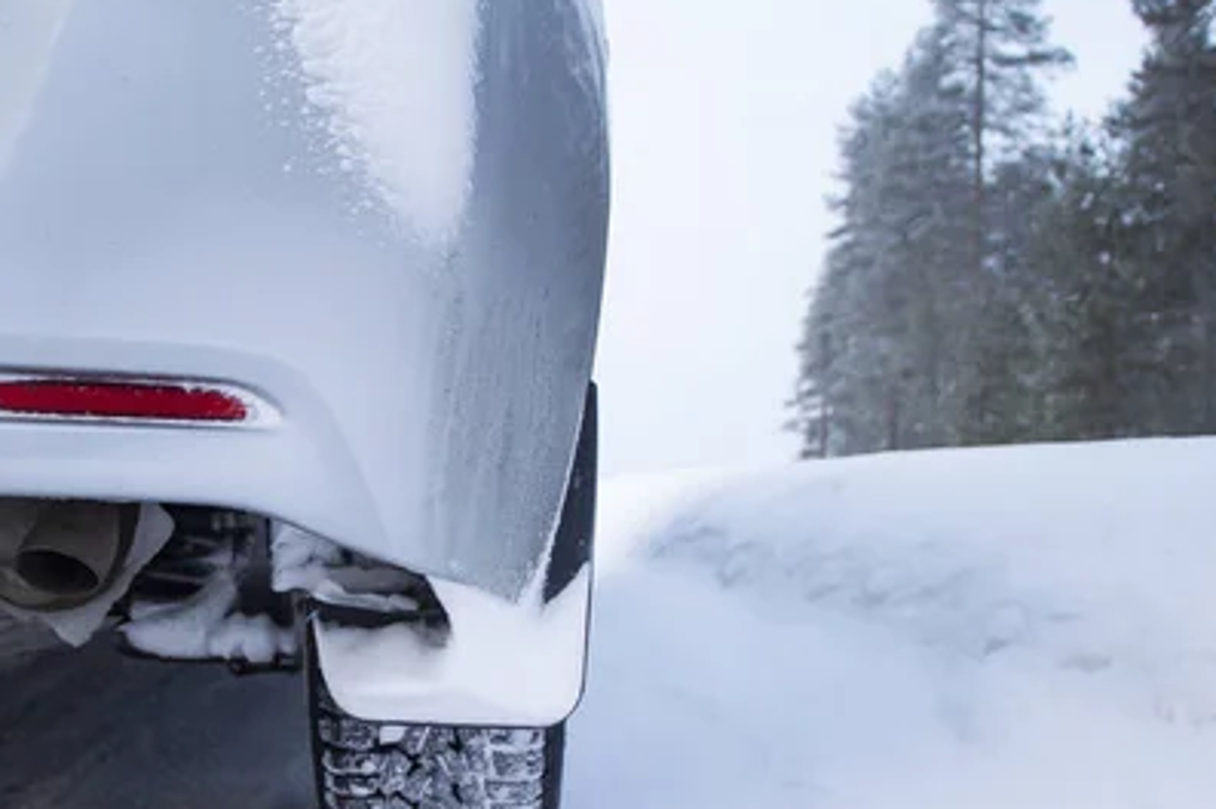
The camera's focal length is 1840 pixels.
Q: Could you estimate how far the car tire at (x=454, y=761) is from the camera?
A: 168 cm
Q: Is the exhaust pipe at (x=41, y=550) set back farther from the camera than the car taillight area at (x=108, y=399)? Answer yes or no.
A: Yes
Q: The mud flap at (x=479, y=635) is how far from the camera?
A: 155 cm
